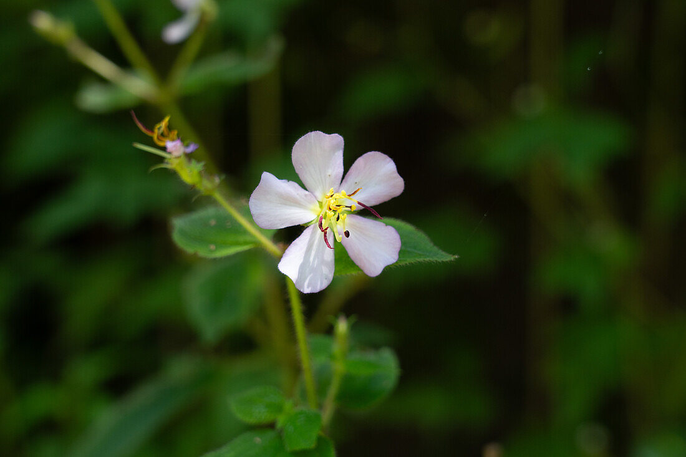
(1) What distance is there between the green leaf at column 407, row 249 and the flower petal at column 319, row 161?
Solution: 2.1 centimeters
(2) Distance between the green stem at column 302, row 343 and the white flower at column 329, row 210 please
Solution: 2.4 centimeters
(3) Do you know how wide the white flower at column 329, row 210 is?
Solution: 2.6 centimeters
